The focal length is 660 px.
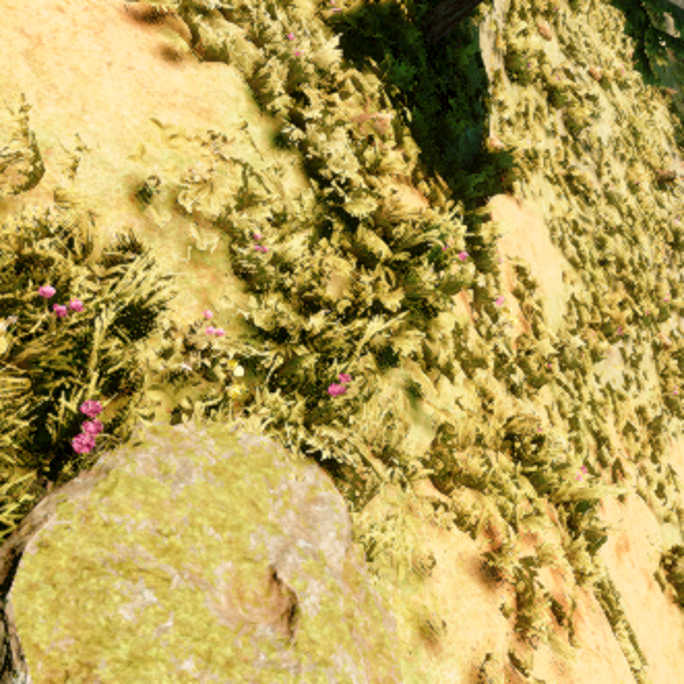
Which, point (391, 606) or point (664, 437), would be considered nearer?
point (391, 606)

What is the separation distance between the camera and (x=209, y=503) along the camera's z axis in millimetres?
2590

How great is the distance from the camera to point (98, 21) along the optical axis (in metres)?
3.34

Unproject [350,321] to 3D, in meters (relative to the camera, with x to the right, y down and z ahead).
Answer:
(0.06, -0.13, 3.63)

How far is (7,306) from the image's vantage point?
8.78 feet

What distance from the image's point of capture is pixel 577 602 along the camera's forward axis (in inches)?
160

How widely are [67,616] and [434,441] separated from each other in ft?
6.95

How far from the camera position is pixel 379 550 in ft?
10.3

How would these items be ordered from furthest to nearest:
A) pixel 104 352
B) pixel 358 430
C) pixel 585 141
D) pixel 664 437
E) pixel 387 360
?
pixel 585 141 > pixel 664 437 > pixel 387 360 > pixel 358 430 > pixel 104 352

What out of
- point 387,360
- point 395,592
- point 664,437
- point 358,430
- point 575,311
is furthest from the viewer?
point 664,437

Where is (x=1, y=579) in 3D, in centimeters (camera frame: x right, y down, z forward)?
(-93, 64, 216)

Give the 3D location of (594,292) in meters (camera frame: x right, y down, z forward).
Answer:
(3.78, -0.74, 9.49)

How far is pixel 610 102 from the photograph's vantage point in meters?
11.7

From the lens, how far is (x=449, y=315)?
14.3 feet

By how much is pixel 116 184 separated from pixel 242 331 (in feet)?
2.95

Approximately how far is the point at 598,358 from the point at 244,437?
704 centimetres

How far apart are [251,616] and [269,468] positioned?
0.71 m

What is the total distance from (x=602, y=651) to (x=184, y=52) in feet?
13.7

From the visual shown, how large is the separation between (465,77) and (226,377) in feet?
16.0

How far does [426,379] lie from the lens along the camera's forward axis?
3.81 m

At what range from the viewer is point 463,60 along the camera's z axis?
6322 mm

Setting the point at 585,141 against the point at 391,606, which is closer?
the point at 391,606

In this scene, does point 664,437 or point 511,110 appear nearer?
point 511,110
